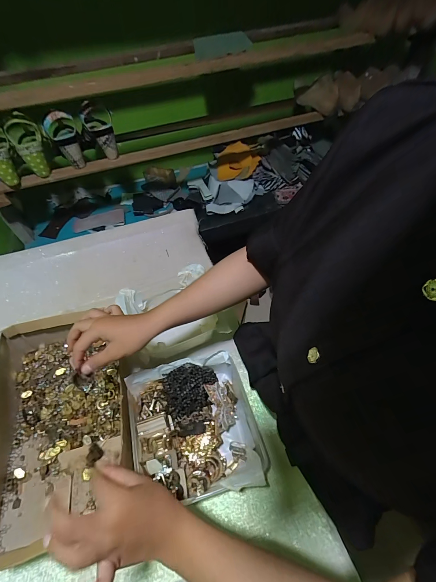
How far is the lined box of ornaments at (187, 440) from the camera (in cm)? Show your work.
Edges: (177, 360), (210, 497)
Actual span ≈ 24.2 cm
Span in pixels = √((210 − 177)² + (497 − 360)²) = 141 px
Focal length ≈ 270 px
Distance = focal length × actual span / span in pixels = 270 × 24.2 / 141 = 46.3 cm
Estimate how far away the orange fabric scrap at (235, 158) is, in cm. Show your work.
Edges: (216, 160), (260, 160)
Actual span ≈ 17.5 cm
Span in pixels = 260 − 216 = 44 px
Distance = focal length × actual span / span in pixels = 270 × 17.5 / 44 = 107.4 cm
